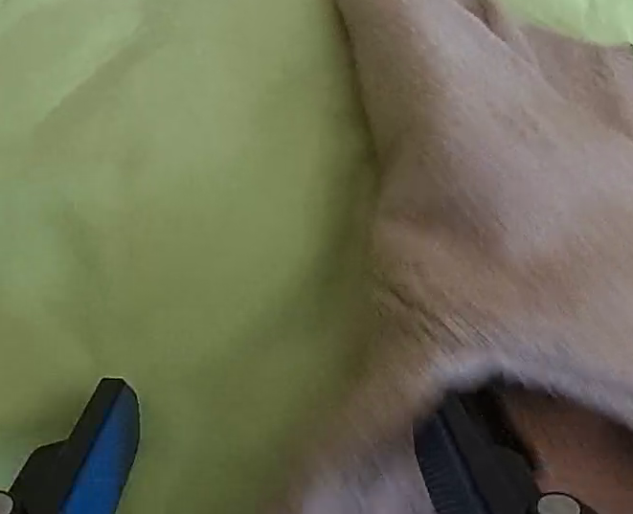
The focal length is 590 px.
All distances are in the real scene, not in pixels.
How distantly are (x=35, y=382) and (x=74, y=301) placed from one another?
0.070 ft

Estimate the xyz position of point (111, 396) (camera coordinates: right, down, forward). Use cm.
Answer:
(-3.8, 2.7, 10.4)

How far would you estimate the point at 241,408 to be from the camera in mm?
128

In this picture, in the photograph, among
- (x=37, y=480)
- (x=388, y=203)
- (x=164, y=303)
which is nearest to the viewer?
(x=37, y=480)

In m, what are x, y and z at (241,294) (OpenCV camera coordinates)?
(-0.018, 0.009, 0.143)

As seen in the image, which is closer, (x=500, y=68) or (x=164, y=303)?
(x=164, y=303)

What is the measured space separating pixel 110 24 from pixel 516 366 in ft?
0.516

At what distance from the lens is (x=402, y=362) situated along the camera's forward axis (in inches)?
4.75

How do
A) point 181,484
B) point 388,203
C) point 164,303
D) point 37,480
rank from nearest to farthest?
point 37,480
point 181,484
point 164,303
point 388,203

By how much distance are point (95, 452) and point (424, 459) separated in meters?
0.061

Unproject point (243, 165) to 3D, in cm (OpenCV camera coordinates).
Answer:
(-2.0, -2.6, 16.4)

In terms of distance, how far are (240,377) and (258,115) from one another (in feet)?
0.276

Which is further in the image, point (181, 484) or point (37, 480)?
point (181, 484)

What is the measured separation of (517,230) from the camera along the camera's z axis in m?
0.149

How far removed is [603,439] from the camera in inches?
5.66

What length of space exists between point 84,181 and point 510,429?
0.124 m

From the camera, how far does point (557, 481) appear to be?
136 mm

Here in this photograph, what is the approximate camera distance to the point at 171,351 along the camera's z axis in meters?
0.128

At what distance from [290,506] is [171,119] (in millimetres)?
111

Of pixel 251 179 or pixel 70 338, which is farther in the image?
pixel 251 179

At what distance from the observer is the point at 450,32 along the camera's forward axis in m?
0.196

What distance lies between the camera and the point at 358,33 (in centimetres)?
19.9

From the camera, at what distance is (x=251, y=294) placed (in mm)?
144
